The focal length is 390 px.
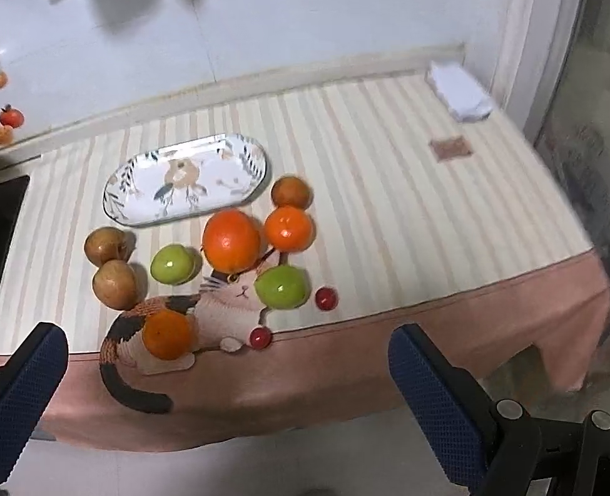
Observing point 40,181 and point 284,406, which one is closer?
point 284,406

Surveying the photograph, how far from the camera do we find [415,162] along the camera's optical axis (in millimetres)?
608

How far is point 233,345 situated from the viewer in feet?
1.52

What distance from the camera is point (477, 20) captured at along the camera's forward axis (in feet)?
2.18

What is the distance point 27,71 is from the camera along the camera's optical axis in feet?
1.72

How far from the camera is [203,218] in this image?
0.57 metres

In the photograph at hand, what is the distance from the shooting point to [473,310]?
0.47 meters

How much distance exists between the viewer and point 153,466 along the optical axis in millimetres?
1011

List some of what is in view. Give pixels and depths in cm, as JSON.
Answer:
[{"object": "cat-shaped mat", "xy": [209, 323], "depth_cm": 48.1}, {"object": "folded white cloth", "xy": [457, 89], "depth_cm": 67.1}, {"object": "oval patterned plate", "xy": [186, 180], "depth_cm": 60.2}]

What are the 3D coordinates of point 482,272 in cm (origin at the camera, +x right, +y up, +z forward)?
(25.0, -3.7, 50.2)

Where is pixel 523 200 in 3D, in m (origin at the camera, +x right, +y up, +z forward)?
(0.362, 0.068, 0.560)

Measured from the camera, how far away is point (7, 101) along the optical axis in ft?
1.83

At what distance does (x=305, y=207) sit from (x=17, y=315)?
484 mm

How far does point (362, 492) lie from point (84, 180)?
3.608ft

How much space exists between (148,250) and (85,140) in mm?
348

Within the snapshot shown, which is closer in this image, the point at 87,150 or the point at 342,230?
the point at 342,230

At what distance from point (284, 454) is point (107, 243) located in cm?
86.8

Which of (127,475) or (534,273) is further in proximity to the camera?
(127,475)
